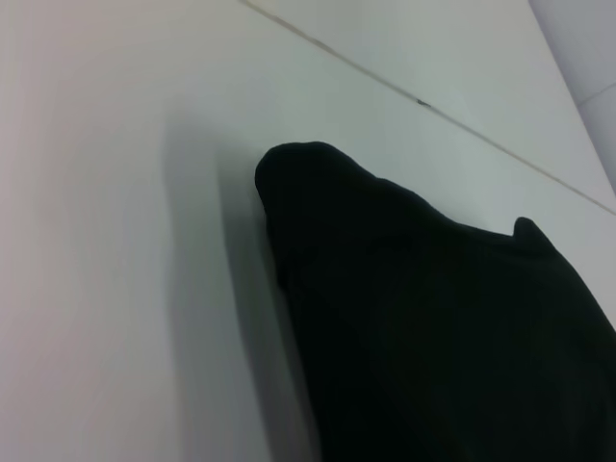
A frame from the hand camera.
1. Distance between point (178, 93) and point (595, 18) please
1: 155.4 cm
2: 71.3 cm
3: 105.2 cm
2
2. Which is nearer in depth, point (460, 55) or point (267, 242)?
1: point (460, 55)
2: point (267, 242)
2
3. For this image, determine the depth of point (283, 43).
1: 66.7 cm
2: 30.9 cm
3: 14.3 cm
2
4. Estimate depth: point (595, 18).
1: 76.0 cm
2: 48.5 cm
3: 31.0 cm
1
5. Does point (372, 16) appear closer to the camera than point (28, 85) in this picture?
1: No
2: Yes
1
